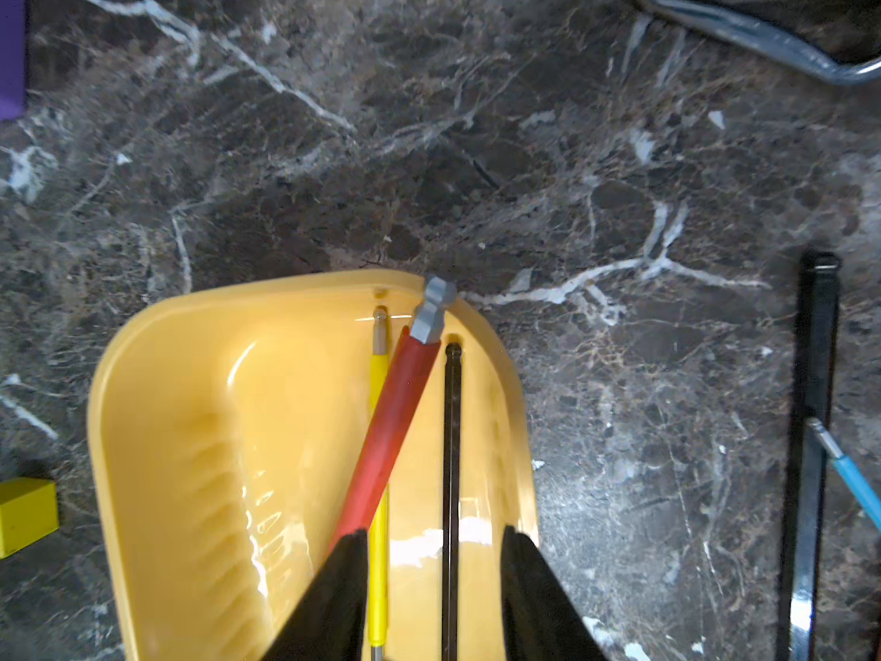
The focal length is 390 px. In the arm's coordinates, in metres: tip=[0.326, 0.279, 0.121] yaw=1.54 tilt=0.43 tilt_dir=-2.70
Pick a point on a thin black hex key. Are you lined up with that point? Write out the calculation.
Thin black hex key: pixel (453, 439)
Where the gripper would land: (471, 413)
Error right in the picture: about -0.009 m
Error up in the picture: about -0.011 m
Picture right, in the arm's axes = (cos(yaw), sin(yaw)) = (cos(1.54), sin(1.54)) = (0.031, 1.000)
Picture up, in the arm's axes = (-sin(yaw), cos(yaw)) = (-1.000, 0.031)
Move = error right * picture right + error up * picture up = -0.009 * (0.031, 1.000) + (-0.011) * (-1.000, 0.031) = (0.011, -0.009) m
New position = tip + move = (0.326, 0.279) + (0.011, -0.009) = (0.337, 0.270) m
Length of the move = sqrt(0.011^2 + (-0.009)^2) = 0.014 m
Lined up (within 0.02 m)? 0.014 < 0.02, so yes
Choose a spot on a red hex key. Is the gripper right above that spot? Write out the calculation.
Red hex key: pixel (389, 427)
Where the gripper would land: (471, 413)
Error right in the picture: about -0.024 m
Error up in the picture: about 0.011 m, ignoring height (the point only appears below the landing spot because of the viewpoint)
Picture right, in the arm's axes = (cos(yaw), sin(yaw)) = (cos(1.54), sin(1.54)) = (0.031, 1.000)
Picture up, in the arm's axes = (-sin(yaw), cos(yaw)) = (-1.000, 0.031)
Move = error right * picture right + error up * picture up = -0.024 * (0.031, 1.000) + 0.011 * (-1.000, 0.031) = (-0.012, -0.024) m
New position = tip + move = (0.326, 0.279) + (-0.012, -0.024) = (0.314, 0.255) m
Length of the move = sqrt((-0.012)^2 + (-0.024)^2) = 0.027 m
Lined up (within 0.02 m)? 0.027 >= 0.02, so no
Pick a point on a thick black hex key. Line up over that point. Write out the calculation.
Thick black hex key: pixel (816, 340)
Where the gripper would land: (471, 413)
Error right in the picture: about 0.145 m
Error up in the picture: about 0.039 m
Picture right, in the arm's axes = (cos(yaw), sin(yaw)) = (cos(1.54), sin(1.54)) = (0.031, 1.000)
Picture up, in the arm's axes = (-sin(yaw), cos(yaw)) = (-1.000, 0.031)
Move = error right * picture right + error up * picture up = 0.145 * (0.031, 1.000) + 0.039 * (-1.000, 0.031) = (-0.035, 0.146) m
New position = tip + move = (0.326, 0.279) + (-0.035, 0.146) = (0.291, 0.425) m
Length of the move = sqrt((-0.035)^2 + 0.146^2) = 0.150 m
Lined up before moving (within 0.02 m)? 0.150 >= 0.02, so no
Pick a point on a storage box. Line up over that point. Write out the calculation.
Storage box: pixel (164, 450)
Where the gripper would land: (471, 413)
Error right in the picture: about -0.135 m
Error up in the picture: about -0.012 m
Picture right, in the arm's axes = (cos(yaw), sin(yaw)) = (cos(1.54), sin(1.54)) = (0.031, 1.000)
Picture up, in the arm's axes = (-sin(yaw), cos(yaw)) = (-1.000, 0.031)
Move = error right * picture right + error up * picture up = -0.135 * (0.031, 1.000) + (-0.012) * (-1.000, 0.031) = (0.008, -0.135) m
New position = tip + move = (0.326, 0.279) + (0.008, -0.135) = (0.334, 0.144) m
Length of the move = sqrt(0.008^2 + (-0.135)^2) = 0.135 m
Lined up before moving (within 0.02 m)? 0.135 >= 0.02, so no
